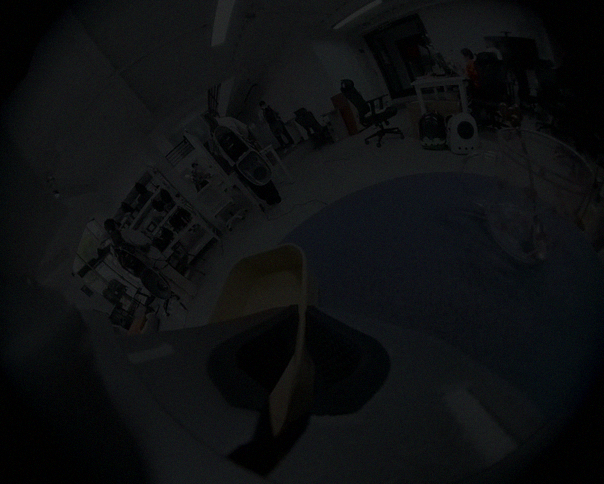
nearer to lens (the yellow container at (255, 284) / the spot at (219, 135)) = yellow container at (255, 284)
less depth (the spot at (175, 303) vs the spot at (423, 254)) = spot at (423, 254)
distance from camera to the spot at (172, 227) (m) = 2.03
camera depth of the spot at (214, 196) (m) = 2.12
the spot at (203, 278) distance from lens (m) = 1.88
